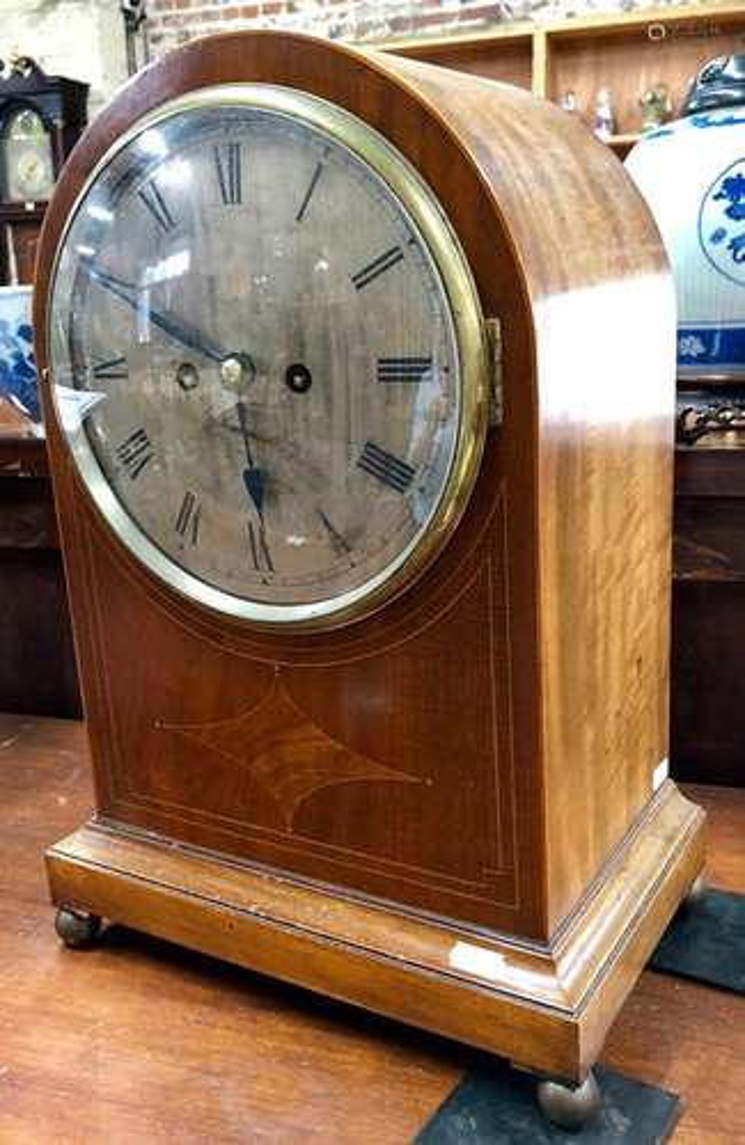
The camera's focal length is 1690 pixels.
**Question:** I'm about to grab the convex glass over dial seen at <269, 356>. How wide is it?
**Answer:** About 9 in

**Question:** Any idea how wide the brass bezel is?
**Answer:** About 8 in

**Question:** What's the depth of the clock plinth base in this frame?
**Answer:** About 28 in

